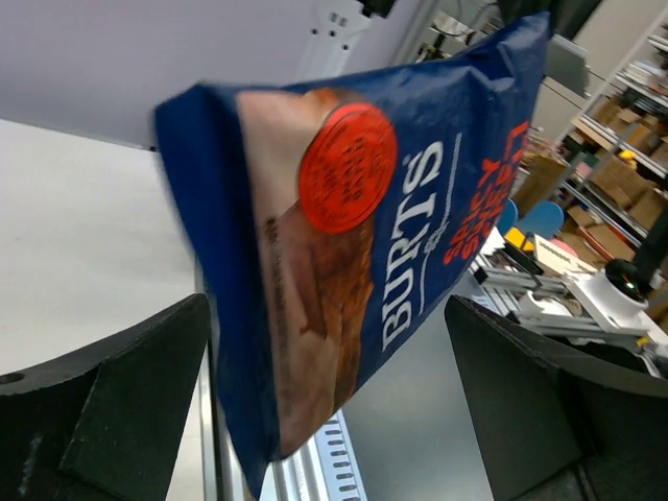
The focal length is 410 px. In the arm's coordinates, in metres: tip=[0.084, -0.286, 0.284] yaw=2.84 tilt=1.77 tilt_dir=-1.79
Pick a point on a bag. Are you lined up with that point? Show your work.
Bag: pixel (355, 240)
Where the gripper would land if lowered vertically: (330, 307)
Gap right in the image ≈ -0.009 m (measured parallel to the ground, though from here the point appears right of the landing spot)
Gap up in the image ≈ -0.012 m (measured parallel to the ground, though from here the point appears above the landing spot)
Image right, in the arm's axes = (cos(yaw), sin(yaw)) = (cos(2.84), sin(2.84)) = (-0.955, 0.297)
Image up, in the arm's axes = (-sin(yaw), cos(yaw)) = (-0.297, -0.955)
Move = gap right · image right + gap up · image up = -0.009 · (-0.955, 0.297) + (-0.012) · (-0.297, -0.955) = (0.012, 0.009) m
New position = tip + move = (0.084, -0.286) + (0.012, 0.009) = (0.096, -0.277) m
Length of the move = √(0.012² + 0.009²) = 0.015 m
Lined up (within 0.02 m)? 0.015 < 0.02, so yes
